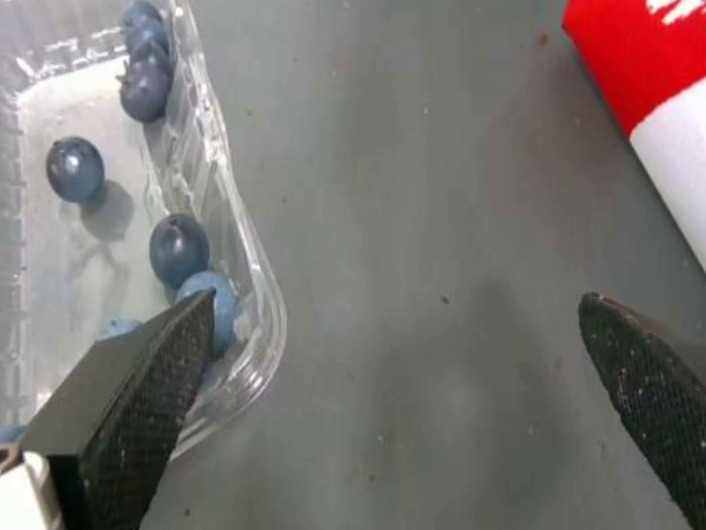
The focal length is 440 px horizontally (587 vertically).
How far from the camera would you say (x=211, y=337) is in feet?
0.395

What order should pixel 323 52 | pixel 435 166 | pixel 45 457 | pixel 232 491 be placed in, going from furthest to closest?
pixel 323 52, pixel 435 166, pixel 232 491, pixel 45 457

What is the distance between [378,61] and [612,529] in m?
0.187

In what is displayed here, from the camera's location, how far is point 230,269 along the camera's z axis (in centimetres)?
17.2

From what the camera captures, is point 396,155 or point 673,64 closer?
point 673,64

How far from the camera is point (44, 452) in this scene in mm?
65

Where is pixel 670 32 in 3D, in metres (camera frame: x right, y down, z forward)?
(0.110, -0.061, 0.151)

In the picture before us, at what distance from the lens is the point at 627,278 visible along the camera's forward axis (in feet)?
0.534

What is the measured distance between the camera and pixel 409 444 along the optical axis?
13.6 centimetres

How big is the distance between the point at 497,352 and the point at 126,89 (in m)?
0.181

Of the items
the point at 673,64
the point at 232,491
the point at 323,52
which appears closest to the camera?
the point at 232,491

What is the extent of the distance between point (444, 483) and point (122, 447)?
3.56 inches

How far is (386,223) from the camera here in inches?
7.07

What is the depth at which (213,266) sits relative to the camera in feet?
0.575

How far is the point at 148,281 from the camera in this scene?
16.9cm

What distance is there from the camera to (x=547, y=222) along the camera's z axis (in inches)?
6.98

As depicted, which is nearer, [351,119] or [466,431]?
[466,431]

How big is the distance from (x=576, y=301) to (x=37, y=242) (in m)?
0.213

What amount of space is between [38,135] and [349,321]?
0.559ft

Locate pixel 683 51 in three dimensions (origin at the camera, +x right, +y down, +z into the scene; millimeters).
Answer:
(111, -54, 146)

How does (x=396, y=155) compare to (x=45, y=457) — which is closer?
(x=45, y=457)

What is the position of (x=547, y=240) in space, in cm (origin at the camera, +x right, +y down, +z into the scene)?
(7.7, -0.7, 17.3)

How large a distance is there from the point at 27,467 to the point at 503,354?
13.1 centimetres
